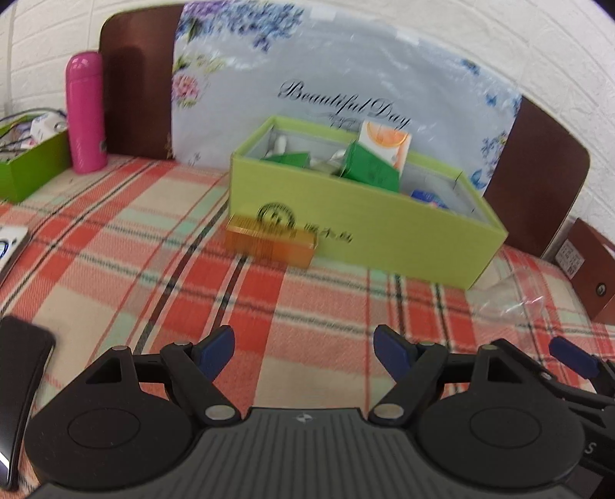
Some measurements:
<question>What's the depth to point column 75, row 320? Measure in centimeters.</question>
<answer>17.4 centimeters</answer>
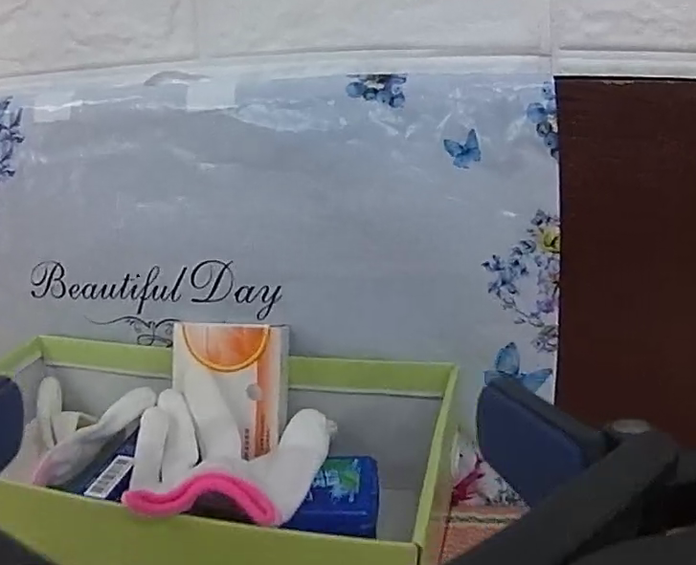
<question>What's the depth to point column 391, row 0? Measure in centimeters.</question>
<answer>36.5 centimeters</answer>
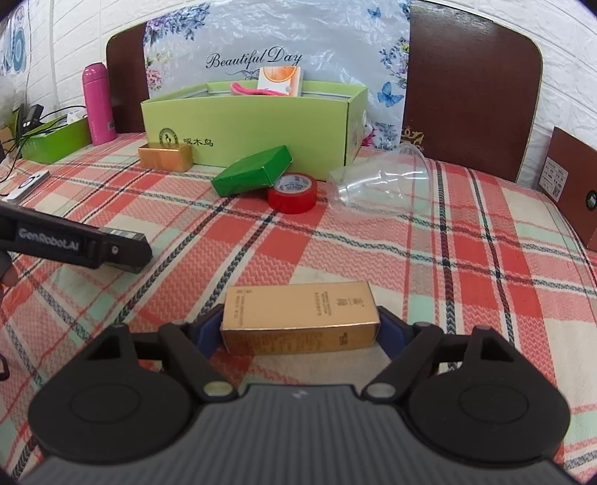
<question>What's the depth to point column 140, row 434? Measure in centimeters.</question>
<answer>3.6 centimeters</answer>
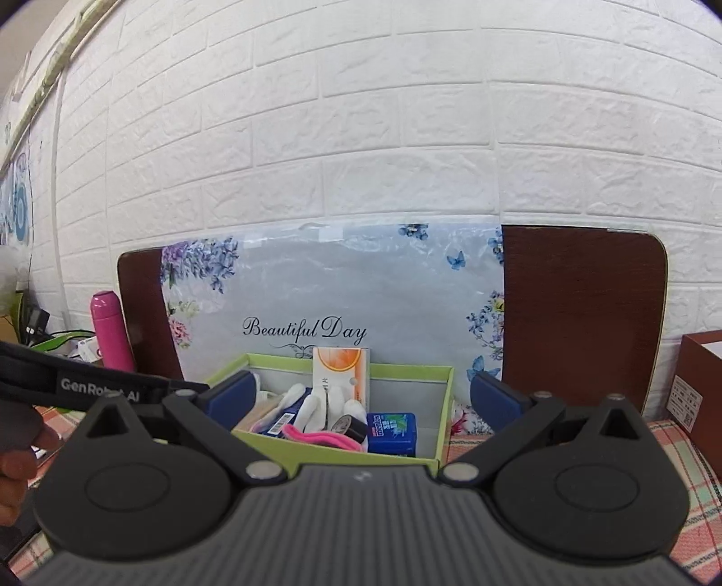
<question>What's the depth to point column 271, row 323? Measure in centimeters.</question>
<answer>41.7 centimeters</answer>
